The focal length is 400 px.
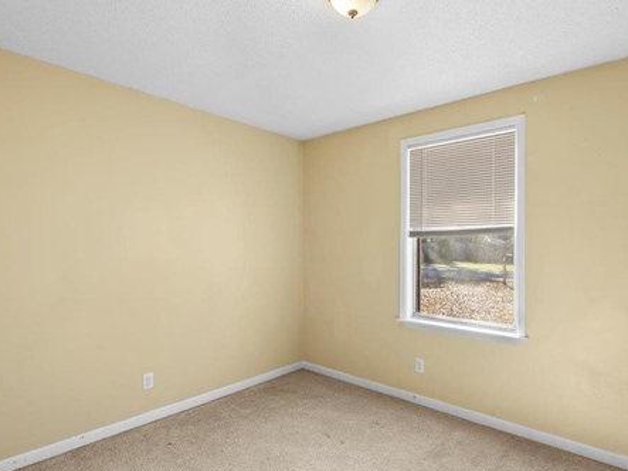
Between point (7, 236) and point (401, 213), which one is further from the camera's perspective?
point (401, 213)

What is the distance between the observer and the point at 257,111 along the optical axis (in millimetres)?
3708

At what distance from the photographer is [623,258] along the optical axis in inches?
95.8

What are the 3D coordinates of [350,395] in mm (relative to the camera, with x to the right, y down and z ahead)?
(363, 1520, 3751)

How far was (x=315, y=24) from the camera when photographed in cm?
226

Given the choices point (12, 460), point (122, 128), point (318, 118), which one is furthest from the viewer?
point (318, 118)

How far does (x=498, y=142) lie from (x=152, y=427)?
3529 mm

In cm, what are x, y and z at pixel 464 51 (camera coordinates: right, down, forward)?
(95, -115, 249)

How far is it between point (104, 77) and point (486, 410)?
386 cm

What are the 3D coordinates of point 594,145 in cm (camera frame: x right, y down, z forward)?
(190, -60, 257)

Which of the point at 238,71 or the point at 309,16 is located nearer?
the point at 309,16

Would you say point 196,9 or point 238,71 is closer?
point 196,9

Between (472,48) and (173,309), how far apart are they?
9.88ft

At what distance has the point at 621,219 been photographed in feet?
8.02

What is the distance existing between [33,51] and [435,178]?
302cm

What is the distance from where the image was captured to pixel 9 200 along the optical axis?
271 cm

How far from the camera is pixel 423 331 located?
3.50 meters

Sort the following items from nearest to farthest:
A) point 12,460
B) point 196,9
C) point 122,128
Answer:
point 196,9 < point 12,460 < point 122,128

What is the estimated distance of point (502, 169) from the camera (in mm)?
3050

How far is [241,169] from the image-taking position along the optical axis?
4048 mm

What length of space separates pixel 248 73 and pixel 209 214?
4.54 ft

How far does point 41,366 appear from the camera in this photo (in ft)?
9.25

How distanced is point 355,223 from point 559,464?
257cm
